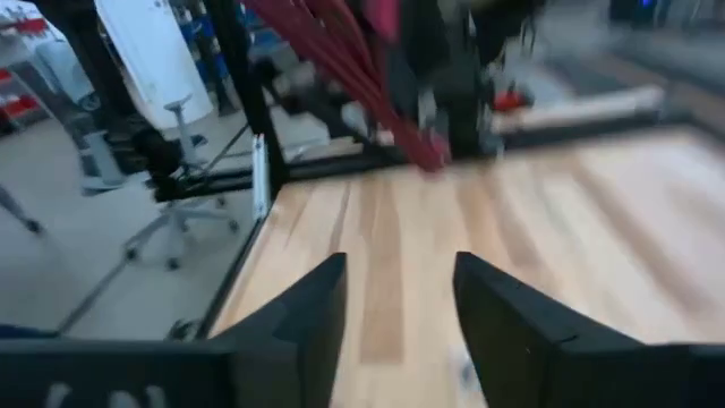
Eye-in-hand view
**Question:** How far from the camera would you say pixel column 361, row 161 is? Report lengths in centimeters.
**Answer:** Roughly 74.7 cm from the viewpoint.

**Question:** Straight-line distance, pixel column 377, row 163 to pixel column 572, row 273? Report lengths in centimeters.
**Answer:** Roughly 41.8 cm.

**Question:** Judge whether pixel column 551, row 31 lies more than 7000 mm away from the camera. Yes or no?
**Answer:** no

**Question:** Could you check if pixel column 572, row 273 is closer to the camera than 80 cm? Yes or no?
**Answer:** yes

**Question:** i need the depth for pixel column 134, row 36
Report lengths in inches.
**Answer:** Around 137.5 in.

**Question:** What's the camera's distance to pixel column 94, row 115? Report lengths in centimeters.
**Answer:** I'd estimate 163.0 cm.

